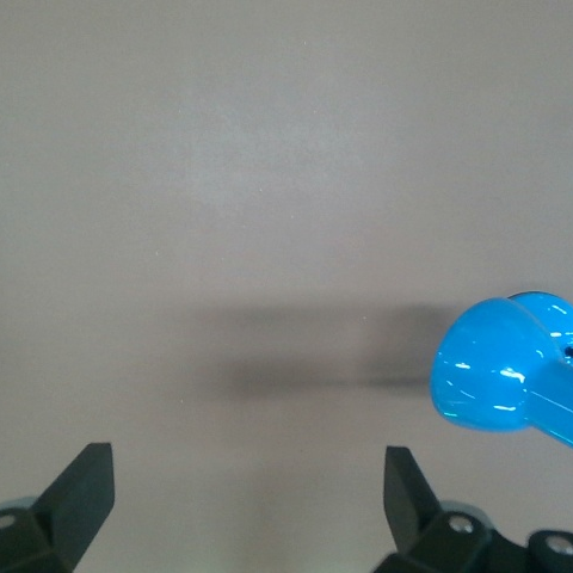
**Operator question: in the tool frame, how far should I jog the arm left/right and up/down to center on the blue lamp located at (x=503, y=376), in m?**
0.175 m right, then 0.027 m down

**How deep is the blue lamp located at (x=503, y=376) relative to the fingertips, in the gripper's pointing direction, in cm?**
17.6 cm

